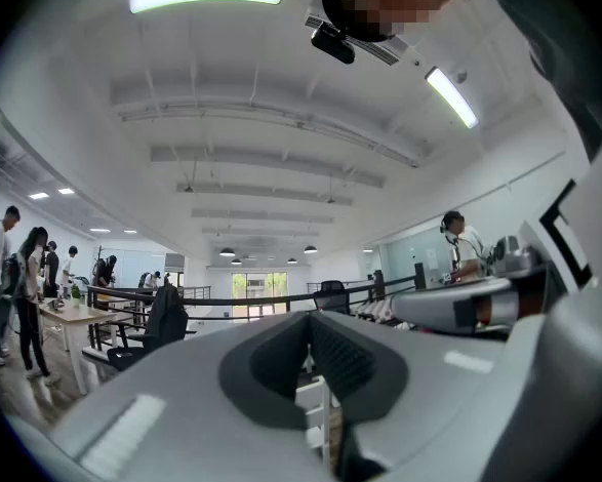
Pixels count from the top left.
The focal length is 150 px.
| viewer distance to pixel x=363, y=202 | 464.0 centimeters |
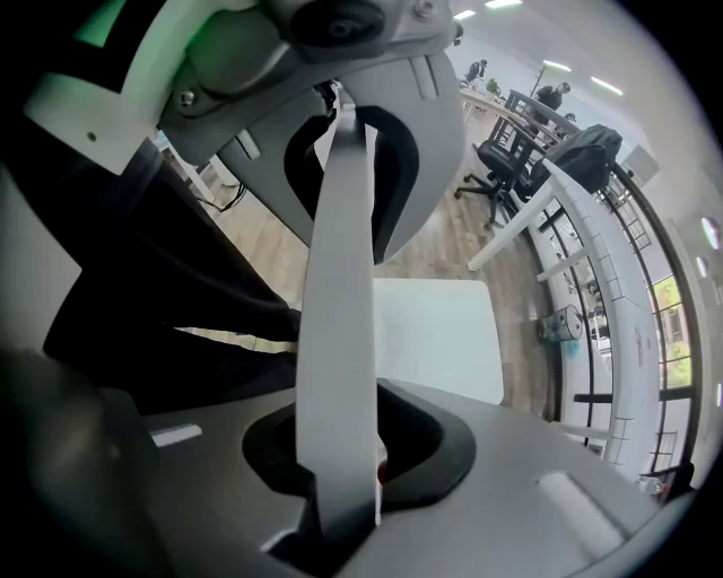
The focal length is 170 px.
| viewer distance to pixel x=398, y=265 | 96.9 centimeters |
